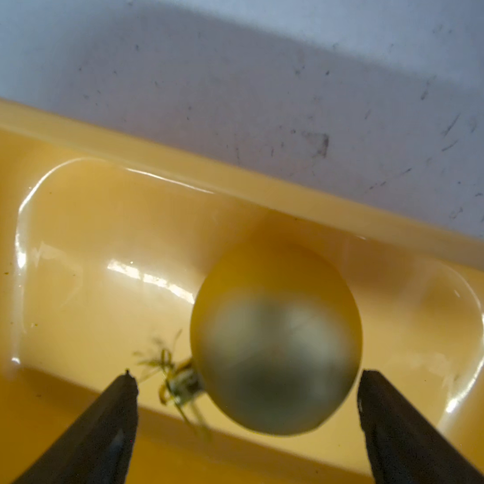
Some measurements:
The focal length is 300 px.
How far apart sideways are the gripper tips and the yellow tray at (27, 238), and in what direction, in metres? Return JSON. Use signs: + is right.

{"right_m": -0.100}

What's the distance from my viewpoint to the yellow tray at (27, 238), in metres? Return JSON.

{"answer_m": 0.136}

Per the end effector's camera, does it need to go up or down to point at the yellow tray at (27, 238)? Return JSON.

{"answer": "up"}

